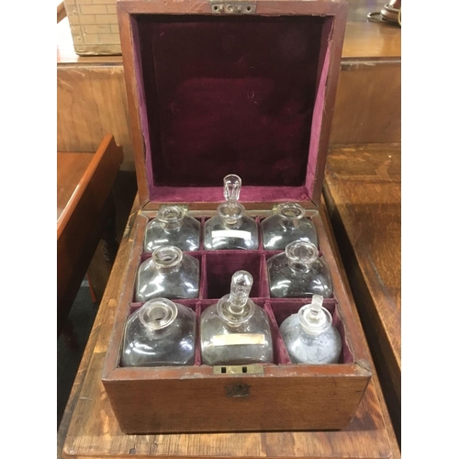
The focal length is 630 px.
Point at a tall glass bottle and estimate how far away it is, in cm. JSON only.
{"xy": [236, 328], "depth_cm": 61.5}
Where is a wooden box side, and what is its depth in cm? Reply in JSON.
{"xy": [234, 391], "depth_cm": 59.8}
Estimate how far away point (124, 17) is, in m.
0.685
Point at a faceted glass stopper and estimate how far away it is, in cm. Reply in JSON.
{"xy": [237, 300], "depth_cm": 61.0}
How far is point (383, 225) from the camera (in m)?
0.882
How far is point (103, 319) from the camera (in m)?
0.770
